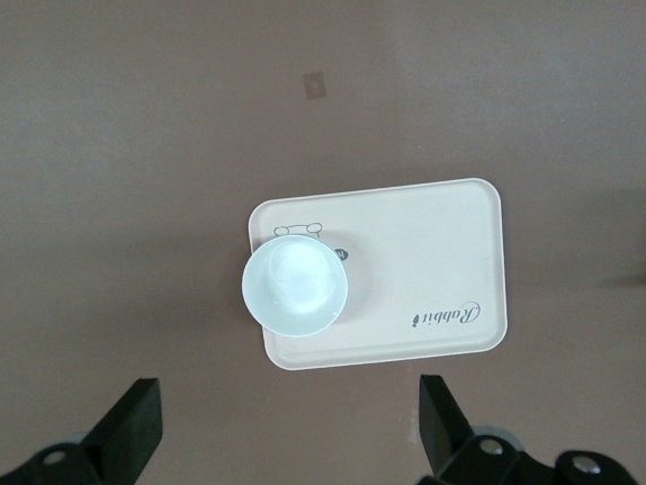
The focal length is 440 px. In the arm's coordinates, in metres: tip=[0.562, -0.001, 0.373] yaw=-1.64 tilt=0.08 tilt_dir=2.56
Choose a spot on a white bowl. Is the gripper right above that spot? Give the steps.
White bowl: pixel (295, 287)
Where the gripper would land: (323, 222)
Offset right in the image ≈ -0.036 m
Offset up in the image ≈ -0.078 m
Image right, in the arm's axes = (cos(yaw), sin(yaw)) = (cos(-1.64), sin(-1.64)) = (-0.069, -0.998)
Image up, in the arm's axes = (-sin(yaw), cos(yaw)) = (0.998, -0.069)
Move = offset right × image right + offset up × image up = -0.036 × (-0.069, -0.998) + (-0.078) × (0.998, -0.069) = (-0.075, 0.041) m
Target = tip + move = (0.562, -0.001) + (-0.075, 0.041) = (0.487, 0.040) m
Distance to move = √((-0.075)² + 0.041²) = 0.085 m
Lined up (within 0.02 m)? 0.085 ≥ 0.02, so no
